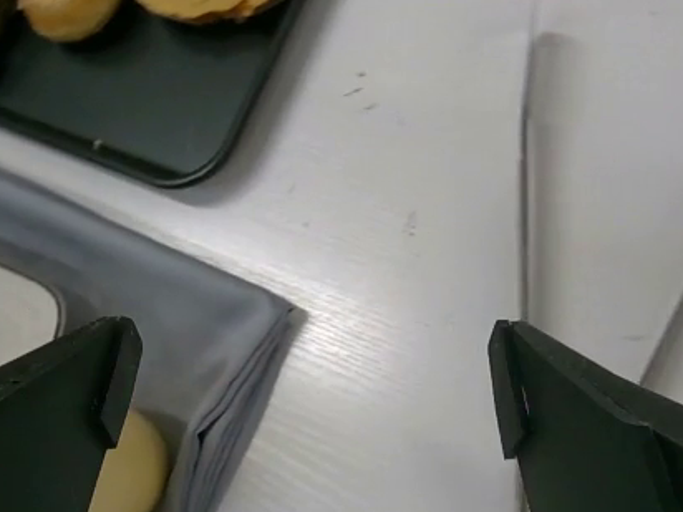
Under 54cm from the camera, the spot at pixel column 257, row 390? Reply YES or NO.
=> YES.
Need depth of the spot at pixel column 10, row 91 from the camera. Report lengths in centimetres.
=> It's roughly 43.2cm from the lens.
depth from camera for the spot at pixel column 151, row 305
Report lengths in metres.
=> Around 0.359m.
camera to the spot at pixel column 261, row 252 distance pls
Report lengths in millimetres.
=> It's about 360mm away.
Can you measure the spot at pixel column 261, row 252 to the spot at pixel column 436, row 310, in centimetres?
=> Best guess: 10.2cm.
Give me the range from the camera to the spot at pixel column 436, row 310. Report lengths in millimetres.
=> That's 329mm.
